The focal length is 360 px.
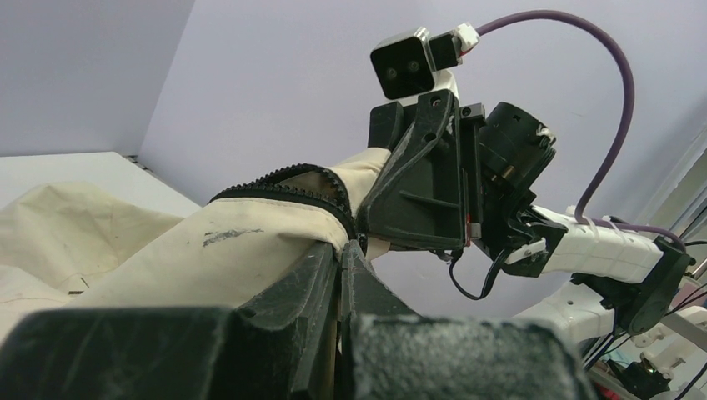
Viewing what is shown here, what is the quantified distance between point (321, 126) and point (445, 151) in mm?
567

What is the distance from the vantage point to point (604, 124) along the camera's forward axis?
2.170ft

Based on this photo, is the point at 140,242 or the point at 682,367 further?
the point at 682,367

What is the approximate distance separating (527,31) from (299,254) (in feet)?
2.326

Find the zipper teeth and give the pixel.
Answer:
[272,177]

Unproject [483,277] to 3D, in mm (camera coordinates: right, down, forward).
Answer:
(270, 150, 737)

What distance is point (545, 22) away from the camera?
650 millimetres

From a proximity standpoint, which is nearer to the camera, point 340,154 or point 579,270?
point 579,270

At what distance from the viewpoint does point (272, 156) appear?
0.794m

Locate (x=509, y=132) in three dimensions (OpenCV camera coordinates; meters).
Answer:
(0.127, -0.058, 0.288)

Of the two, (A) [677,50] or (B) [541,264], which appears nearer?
(B) [541,264]

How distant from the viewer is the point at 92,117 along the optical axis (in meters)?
0.707

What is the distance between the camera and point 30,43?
21.42 inches

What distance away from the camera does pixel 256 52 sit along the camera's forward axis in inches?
30.14

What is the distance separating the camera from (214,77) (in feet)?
2.615

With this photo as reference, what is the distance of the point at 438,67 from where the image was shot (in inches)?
10.34

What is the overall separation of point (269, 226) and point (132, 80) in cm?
79.0

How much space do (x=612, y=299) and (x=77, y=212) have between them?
2.213 ft
